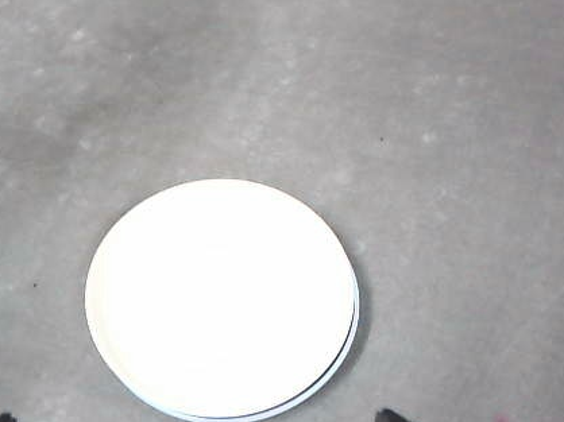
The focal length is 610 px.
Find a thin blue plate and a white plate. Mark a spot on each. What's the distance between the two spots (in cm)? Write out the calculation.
Thin blue plate: pixel (346, 349), depth: about 44.5 cm
White plate: pixel (219, 298), depth: about 48.8 cm
Gap across the image: about 9.8 cm
Depth gap = 48.8 - 44.5 = 4.3 cm
Total distance = sqrt(gap across the image^2 + depth gap^2) = sqrt(9.8^2 + 4.3^2) = 10.7 cm
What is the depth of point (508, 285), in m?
0.46
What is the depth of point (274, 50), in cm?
64.3
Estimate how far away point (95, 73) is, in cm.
66.1
